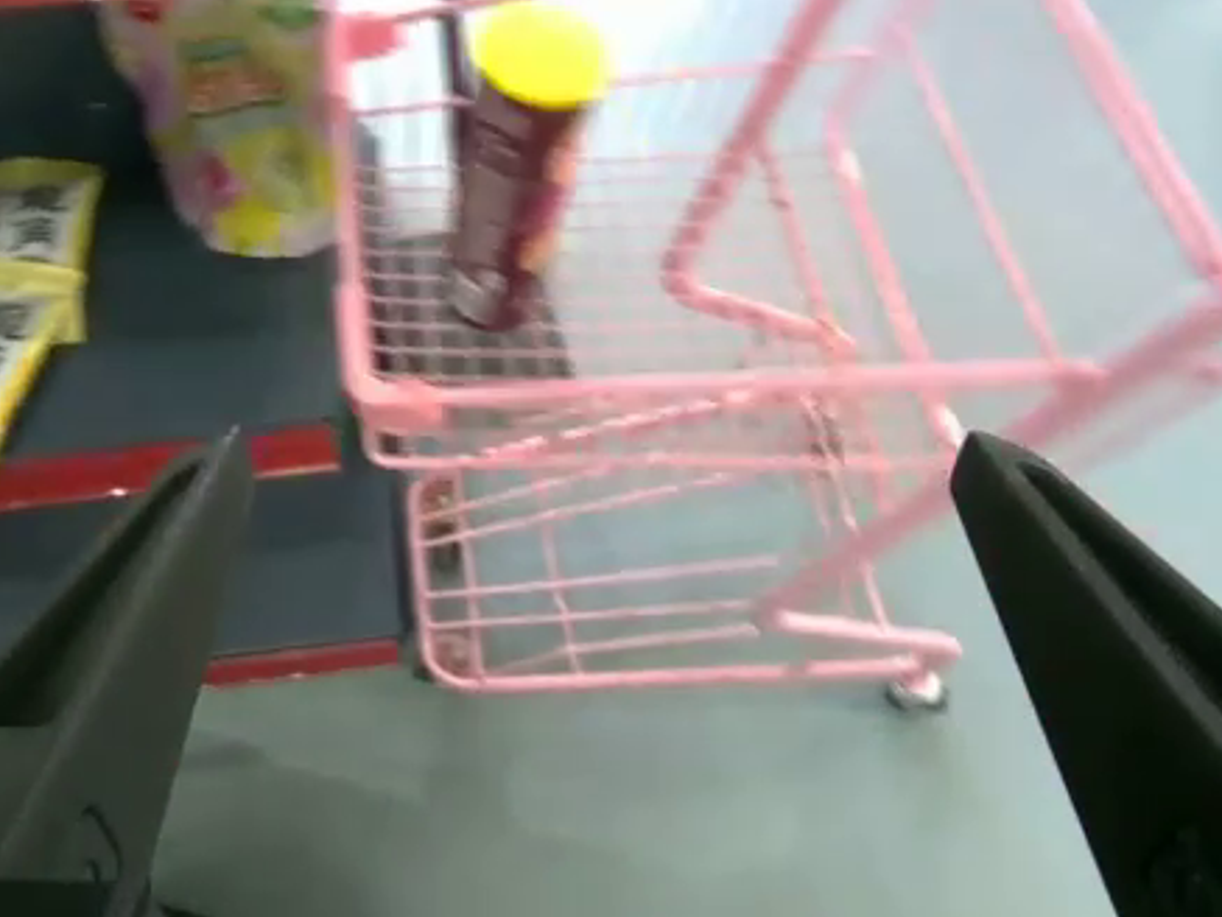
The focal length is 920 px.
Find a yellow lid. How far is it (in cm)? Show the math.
Position in the image: (541, 48)
Edges: (476, 55), (605, 55)
Size in pixels = 605 − 476 = 129 px
Actual size ≈ 6.6 cm
Distance = focal length × actual size ÷ size in pixels = 920 × 6.6 ÷ 129 = 47.1 cm
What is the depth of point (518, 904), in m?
1.057
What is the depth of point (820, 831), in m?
1.097
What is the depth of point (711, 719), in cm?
114.2
